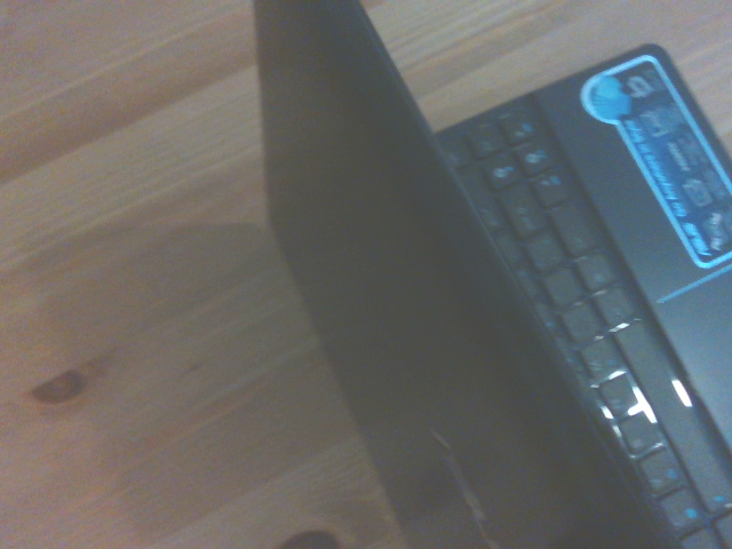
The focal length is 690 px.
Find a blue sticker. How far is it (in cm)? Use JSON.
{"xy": [669, 137], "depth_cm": 35.3}
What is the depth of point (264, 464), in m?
0.326
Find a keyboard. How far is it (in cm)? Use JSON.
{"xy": [572, 299], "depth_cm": 33.5}
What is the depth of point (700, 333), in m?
0.331
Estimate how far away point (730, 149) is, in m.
0.360
